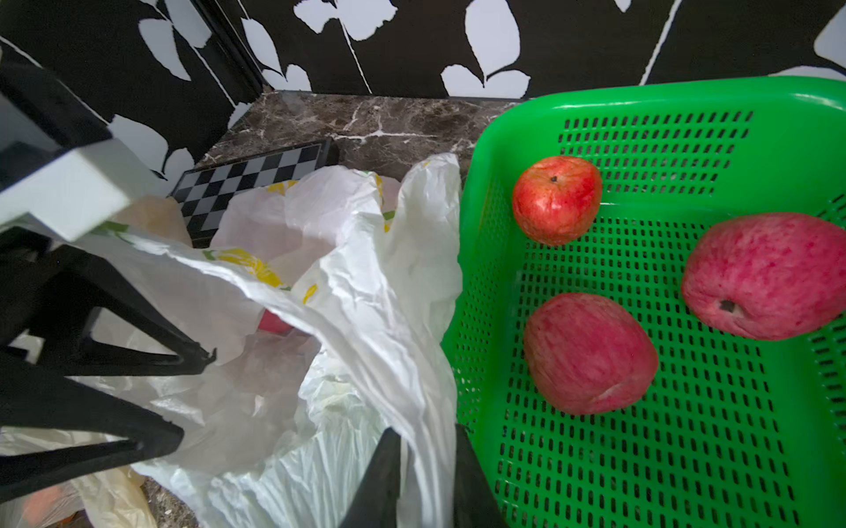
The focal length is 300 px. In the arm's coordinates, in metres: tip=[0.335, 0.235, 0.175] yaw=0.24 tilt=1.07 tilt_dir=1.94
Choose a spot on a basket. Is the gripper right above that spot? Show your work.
Basket: pixel (641, 99)
Spot straight below the gripper: (434, 442)
Gap right in the picture ≈ 0.163 m
Gap up in the picture ≈ 0.229 m
Picture right, in the arm's axes = (cos(yaw), sin(yaw)) = (cos(0.24), sin(0.24)) = (0.971, 0.238)
Picture up, in the arm's axes = (-sin(yaw), cos(yaw)) = (-0.238, 0.971)
Move = gap right · picture right + gap up · picture up = 0.163 · (0.971, 0.238) + 0.229 · (-0.238, 0.971) = (0.104, 0.261) m
New position = tip + move = (0.335, 0.235) + (0.104, 0.261) = (0.439, 0.496) m
Distance to move = √(0.104² + 0.261²) = 0.281 m
Lined up (within 0.02 m)? 0.281 ≥ 0.02, so no
